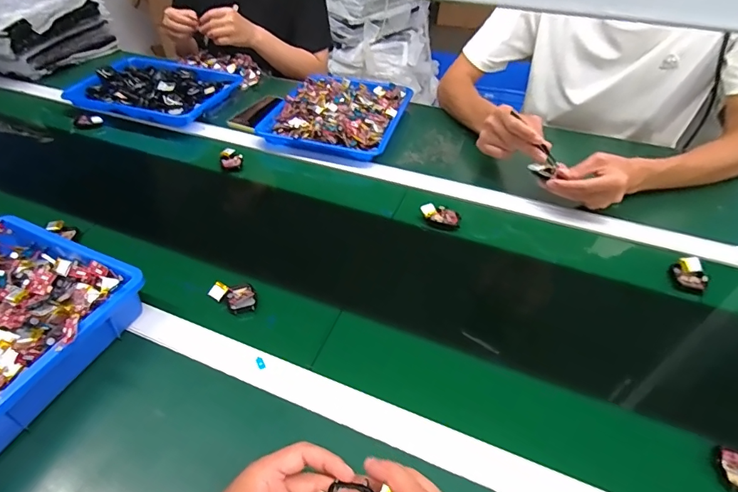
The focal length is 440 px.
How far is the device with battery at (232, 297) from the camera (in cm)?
56.3
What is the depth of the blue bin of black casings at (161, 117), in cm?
93.8
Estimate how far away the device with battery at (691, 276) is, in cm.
57.7
